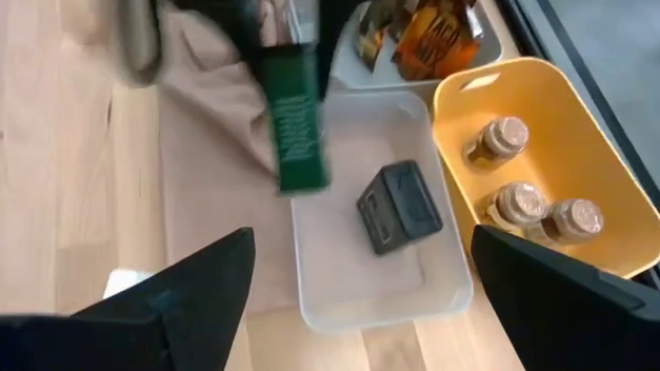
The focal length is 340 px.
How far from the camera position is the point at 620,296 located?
6.2 centimetres

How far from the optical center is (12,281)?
26.5cm

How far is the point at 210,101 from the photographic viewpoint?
332 millimetres

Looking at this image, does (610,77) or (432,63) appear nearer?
(432,63)

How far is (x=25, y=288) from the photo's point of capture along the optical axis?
0.265 meters

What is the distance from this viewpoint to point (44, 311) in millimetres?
261

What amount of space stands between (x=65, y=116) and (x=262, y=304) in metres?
0.255

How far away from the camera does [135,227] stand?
0.292 meters

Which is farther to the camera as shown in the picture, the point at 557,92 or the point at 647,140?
the point at 647,140

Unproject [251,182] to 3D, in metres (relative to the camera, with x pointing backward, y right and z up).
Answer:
(-0.318, -0.074, 0.002)

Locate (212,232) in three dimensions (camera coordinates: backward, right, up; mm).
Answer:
(-297, -103, -41)

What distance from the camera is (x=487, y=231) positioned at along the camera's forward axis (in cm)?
9.9

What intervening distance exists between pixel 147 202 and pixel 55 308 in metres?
0.103

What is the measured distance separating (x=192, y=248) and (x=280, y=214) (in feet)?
0.264

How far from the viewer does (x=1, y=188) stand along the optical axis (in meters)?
0.288

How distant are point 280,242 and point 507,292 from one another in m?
0.235

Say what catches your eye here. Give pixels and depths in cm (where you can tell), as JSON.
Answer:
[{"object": "pale grey tray", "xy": [353, 61], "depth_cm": 38.2}, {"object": "green tin", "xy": [296, 122], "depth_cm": 17.9}, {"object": "yellow plastic tray", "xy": [583, 133], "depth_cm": 31.0}, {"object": "clear plastic tray", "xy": [378, 286]}]

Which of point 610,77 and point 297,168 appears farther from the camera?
point 610,77
